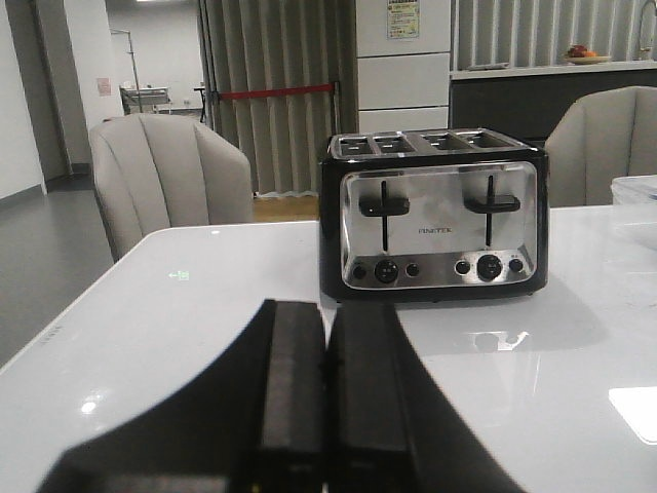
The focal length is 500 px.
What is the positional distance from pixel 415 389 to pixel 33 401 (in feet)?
1.590

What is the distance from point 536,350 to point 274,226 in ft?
1.793

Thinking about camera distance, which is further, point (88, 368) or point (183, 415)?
point (88, 368)

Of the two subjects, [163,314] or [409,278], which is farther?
[163,314]

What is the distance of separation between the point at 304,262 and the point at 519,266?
12.17 inches

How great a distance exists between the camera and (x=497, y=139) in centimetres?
64.8

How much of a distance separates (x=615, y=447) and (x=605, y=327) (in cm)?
18.8

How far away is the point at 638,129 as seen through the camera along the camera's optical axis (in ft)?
5.246

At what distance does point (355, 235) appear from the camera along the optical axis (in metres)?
0.568

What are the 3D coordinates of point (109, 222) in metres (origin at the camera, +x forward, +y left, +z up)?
(1.427, 0.620, 0.004)

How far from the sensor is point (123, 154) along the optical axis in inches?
58.46

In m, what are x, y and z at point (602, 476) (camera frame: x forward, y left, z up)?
(0.340, -0.183, -0.170)

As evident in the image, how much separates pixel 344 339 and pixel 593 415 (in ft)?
1.258

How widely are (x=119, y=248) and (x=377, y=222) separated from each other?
111.0 centimetres

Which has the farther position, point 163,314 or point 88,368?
point 163,314

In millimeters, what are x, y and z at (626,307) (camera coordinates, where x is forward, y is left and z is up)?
(563, -330, -93)

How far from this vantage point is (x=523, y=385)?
439 millimetres

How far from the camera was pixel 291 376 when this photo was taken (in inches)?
3.45

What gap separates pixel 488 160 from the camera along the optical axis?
1.774 ft

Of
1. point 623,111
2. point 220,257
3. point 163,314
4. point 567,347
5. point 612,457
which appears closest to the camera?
point 612,457

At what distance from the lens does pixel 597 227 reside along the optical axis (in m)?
0.822

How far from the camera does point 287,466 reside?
70mm

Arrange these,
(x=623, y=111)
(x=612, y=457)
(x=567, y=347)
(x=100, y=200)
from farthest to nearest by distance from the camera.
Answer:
1. (x=623, y=111)
2. (x=100, y=200)
3. (x=567, y=347)
4. (x=612, y=457)
